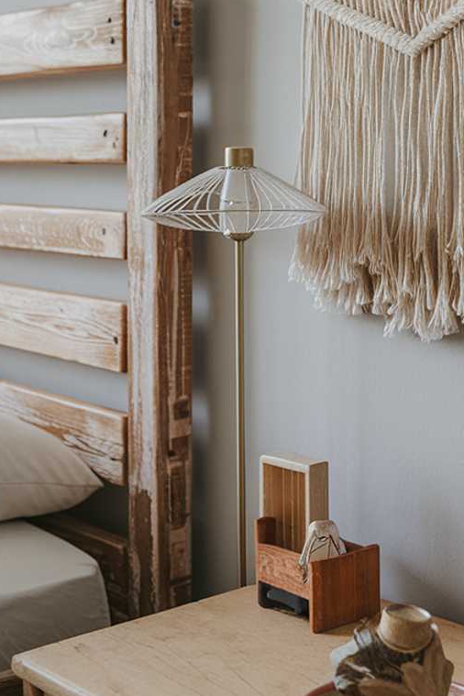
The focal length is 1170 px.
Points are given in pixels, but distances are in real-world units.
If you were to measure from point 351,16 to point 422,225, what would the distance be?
295 mm

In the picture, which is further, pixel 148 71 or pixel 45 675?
pixel 148 71

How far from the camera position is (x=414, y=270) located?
4.79 feet

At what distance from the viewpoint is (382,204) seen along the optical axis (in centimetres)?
149

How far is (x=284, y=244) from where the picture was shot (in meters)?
1.68

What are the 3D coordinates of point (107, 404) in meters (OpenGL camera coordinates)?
(-0.21, -0.09, -2.01)

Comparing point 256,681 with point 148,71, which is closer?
point 256,681

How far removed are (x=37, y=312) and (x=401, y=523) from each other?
798mm

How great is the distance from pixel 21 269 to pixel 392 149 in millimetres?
951

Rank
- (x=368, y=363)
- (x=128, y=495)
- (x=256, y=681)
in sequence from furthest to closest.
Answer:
(x=128, y=495), (x=368, y=363), (x=256, y=681)

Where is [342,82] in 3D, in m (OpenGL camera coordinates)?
(0.15, 0.35, -1.52)

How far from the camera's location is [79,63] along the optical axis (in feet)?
6.16

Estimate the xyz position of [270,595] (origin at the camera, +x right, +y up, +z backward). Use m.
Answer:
(0.05, -0.31, -1.54)

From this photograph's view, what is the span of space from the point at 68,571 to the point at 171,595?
162 millimetres

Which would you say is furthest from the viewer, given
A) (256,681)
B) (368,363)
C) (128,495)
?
(128,495)

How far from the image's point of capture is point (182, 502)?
1.80 metres

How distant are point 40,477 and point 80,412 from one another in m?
0.12

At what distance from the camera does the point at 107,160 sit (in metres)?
1.85

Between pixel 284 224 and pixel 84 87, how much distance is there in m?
0.65

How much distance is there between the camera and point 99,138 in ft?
6.10

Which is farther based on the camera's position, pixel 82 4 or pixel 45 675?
pixel 82 4

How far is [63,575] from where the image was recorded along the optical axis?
1747 mm

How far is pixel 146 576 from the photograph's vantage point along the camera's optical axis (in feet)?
5.94
